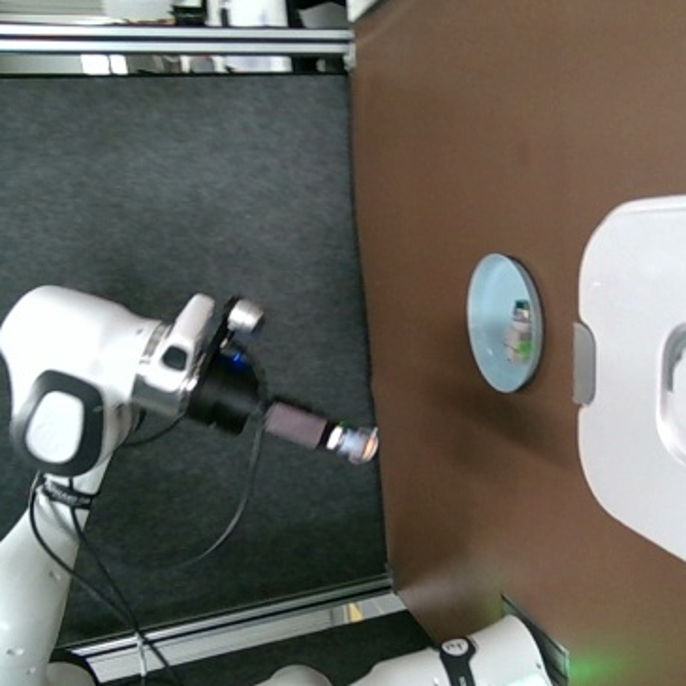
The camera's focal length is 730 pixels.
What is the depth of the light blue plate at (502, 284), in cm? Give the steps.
Physical size ≈ 18.0 cm
Edges: (505, 256), (505, 391)
Size in pixels = 391 - 256 = 135 px
Depth = focal length × physical size / size in pixels = 730 × 18.0 / 135 = 97.3 cm
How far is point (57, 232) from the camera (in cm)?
140.1
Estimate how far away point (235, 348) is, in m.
0.589
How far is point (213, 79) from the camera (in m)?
1.417
